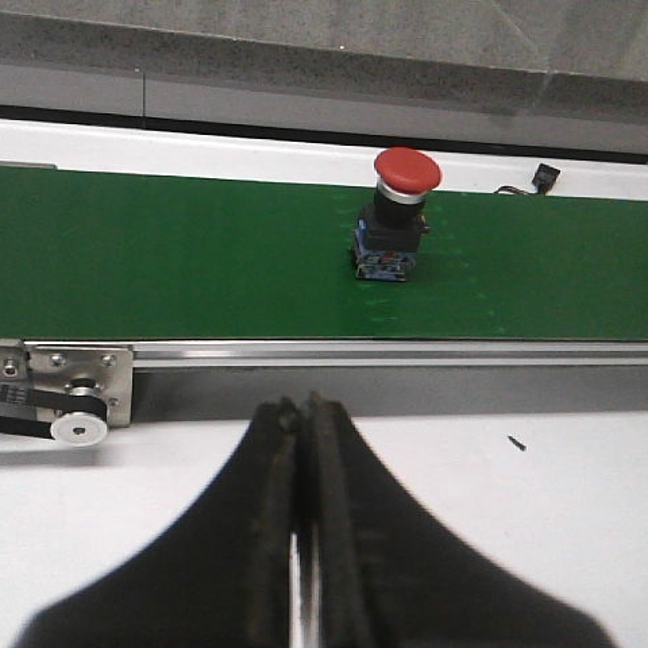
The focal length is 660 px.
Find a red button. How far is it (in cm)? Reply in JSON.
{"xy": [409, 172], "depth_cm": 36.0}
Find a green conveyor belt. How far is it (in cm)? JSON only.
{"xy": [7, 253], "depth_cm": 37.0}
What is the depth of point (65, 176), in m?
0.43
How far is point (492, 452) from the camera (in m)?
0.41
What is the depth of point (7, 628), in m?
0.30
